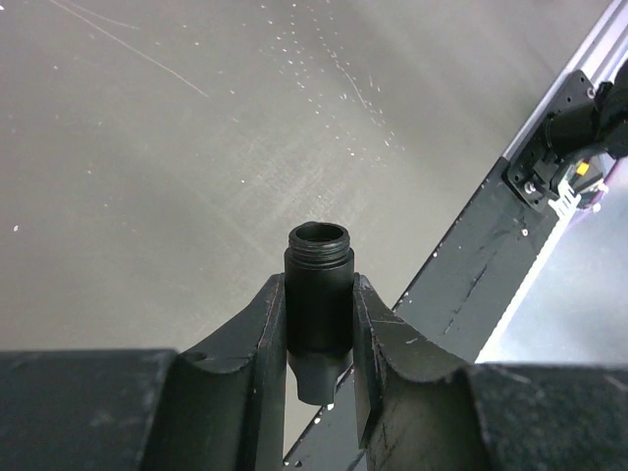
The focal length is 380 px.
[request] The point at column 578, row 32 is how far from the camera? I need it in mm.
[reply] 504 millimeters
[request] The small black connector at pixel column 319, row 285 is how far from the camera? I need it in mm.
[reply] 123 millimeters
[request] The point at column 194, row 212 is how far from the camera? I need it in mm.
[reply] 319 millimeters
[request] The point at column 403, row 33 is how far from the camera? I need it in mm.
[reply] 401 millimeters
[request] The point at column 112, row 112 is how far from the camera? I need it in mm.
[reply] 298 millimeters
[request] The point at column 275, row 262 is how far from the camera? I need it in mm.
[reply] 344 millimeters
